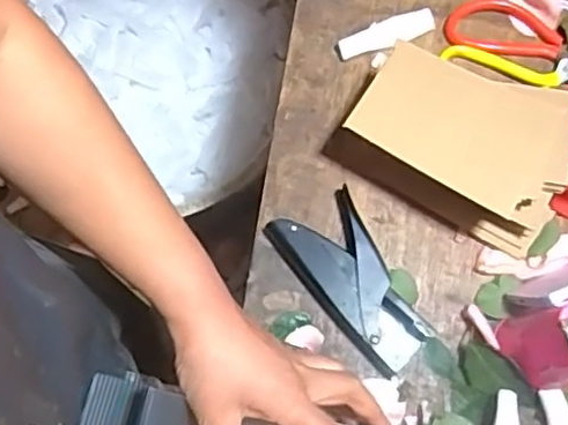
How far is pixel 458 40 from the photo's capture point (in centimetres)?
60.9

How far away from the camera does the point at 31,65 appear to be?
0.375 m

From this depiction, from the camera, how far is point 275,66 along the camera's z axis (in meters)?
1.128

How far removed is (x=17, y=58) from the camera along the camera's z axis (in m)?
0.369

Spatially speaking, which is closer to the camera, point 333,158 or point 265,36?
point 333,158

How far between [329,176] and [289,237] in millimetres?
69

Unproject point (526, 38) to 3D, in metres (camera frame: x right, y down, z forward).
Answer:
(0.217, -0.156, 0.615)

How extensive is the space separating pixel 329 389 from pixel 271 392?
0.053 m

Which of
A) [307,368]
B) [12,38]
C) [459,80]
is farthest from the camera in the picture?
[459,80]

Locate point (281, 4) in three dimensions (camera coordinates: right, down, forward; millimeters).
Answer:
(-4, -347, 1138)

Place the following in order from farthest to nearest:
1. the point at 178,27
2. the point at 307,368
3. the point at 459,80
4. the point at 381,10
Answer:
the point at 178,27 → the point at 381,10 → the point at 459,80 → the point at 307,368

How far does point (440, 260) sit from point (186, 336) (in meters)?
0.238

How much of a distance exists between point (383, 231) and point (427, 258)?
0.042 meters

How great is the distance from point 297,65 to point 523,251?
0.831 feet

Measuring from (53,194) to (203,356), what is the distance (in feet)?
0.439

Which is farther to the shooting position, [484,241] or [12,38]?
[484,241]

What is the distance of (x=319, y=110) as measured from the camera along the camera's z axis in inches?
23.93

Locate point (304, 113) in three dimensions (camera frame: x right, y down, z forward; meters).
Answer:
(0.018, -0.088, 0.609)

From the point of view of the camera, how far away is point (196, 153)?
3.480ft

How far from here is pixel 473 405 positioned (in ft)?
1.712

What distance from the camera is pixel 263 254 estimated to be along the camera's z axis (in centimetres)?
57.3

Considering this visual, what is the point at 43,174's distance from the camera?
391mm

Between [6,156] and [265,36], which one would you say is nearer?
[6,156]
